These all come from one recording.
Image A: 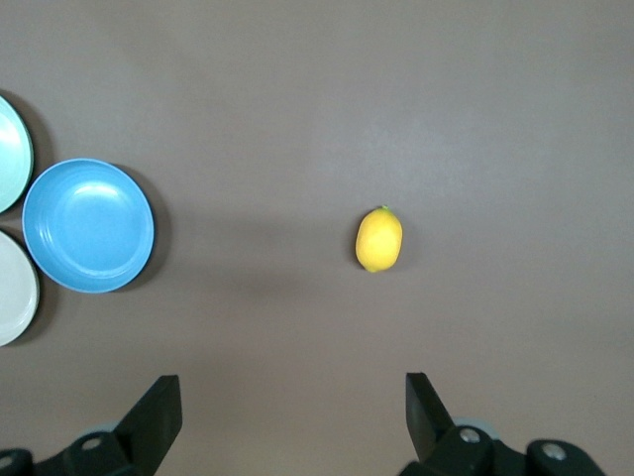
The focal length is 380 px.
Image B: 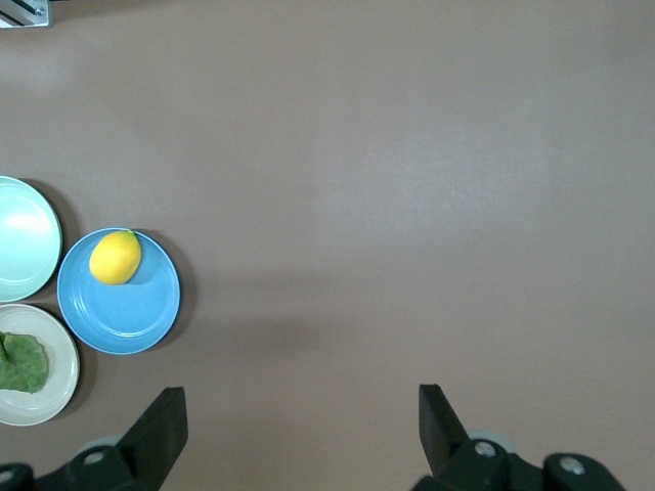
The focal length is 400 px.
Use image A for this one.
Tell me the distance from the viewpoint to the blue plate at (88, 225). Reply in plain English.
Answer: Estimated at 22.7 inches.
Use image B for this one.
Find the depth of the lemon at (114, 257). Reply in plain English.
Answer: Somewhere near 22.6 inches.
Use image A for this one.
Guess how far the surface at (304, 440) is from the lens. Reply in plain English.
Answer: 24.6 inches or so.
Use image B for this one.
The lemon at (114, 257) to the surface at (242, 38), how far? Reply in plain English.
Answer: Just about 15.0 inches.
